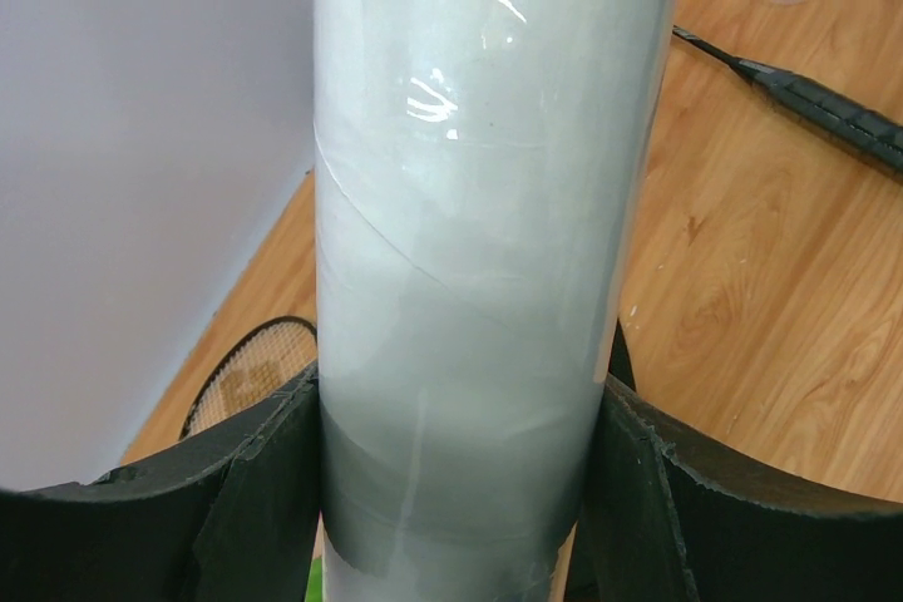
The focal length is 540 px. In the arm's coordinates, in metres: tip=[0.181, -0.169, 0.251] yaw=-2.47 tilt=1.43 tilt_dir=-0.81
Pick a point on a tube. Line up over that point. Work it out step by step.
Tube: pixel (485, 97)
Going straight down, the gripper lands at: (675, 500)
Error right in the image: about 0.051 m, ignoring height (the point only appears left of the landing spot because of the viewpoint)
Error up in the image: about 0.006 m
Image right, in the arm's axes = (cos(yaw), sin(yaw)) = (cos(-2.47), sin(-2.47)) = (-0.783, -0.622)
Image up, in the arm's axes = (-sin(yaw), cos(yaw)) = (0.622, -0.783)
Move = error right * image right + error up * image up = 0.051 * (-0.783, -0.622) + 0.006 * (0.622, -0.783) = (-0.036, -0.036) m
Goal = tip + move = (0.181, -0.169) + (-0.036, -0.036) = (0.145, -0.205) m
Length of the move = sqrt((-0.036)^2 + (-0.036)^2) = 0.051 m
Lined up already (within 0.02 m)? 0.051 >= 0.02, so no
